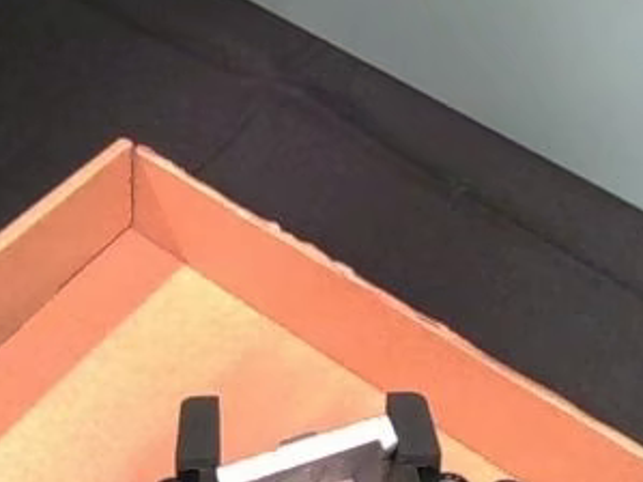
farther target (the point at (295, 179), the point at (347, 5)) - the point at (347, 5)
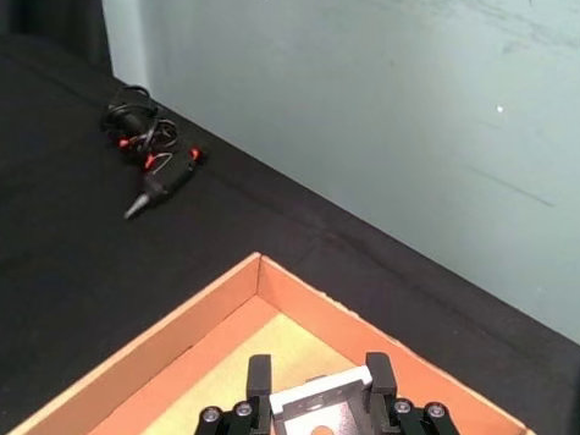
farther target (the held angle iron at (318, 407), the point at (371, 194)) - the point at (371, 194)
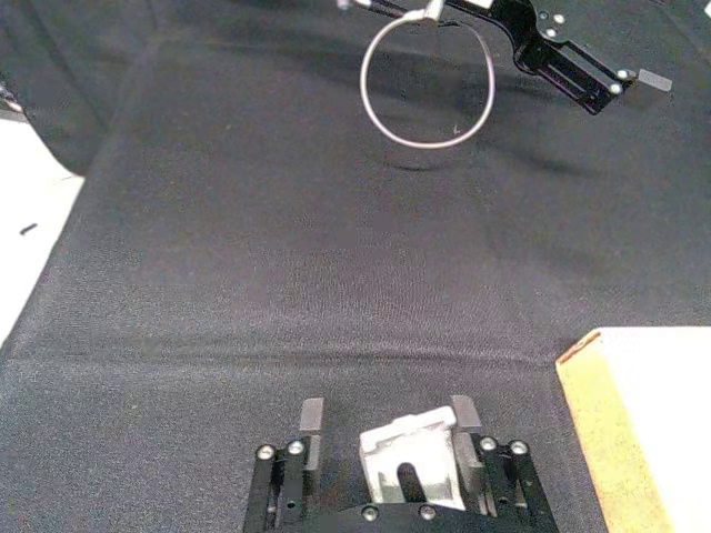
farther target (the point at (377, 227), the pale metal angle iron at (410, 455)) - the point at (377, 227)
